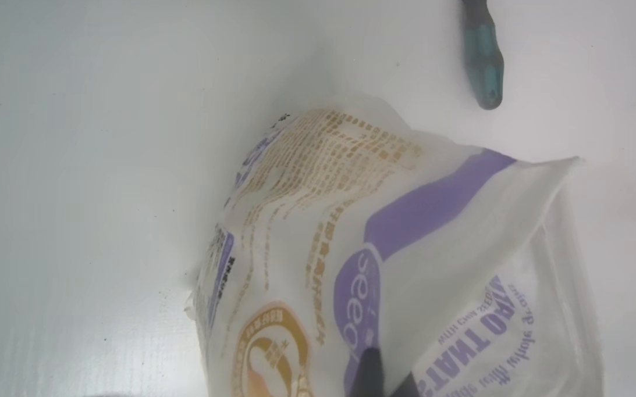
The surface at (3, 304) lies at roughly 28 cm from the camera.
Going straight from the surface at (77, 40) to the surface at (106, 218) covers 11 cm.
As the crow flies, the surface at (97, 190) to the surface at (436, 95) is 25 cm.
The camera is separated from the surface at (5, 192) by 27 cm.
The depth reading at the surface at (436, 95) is 31 cm.
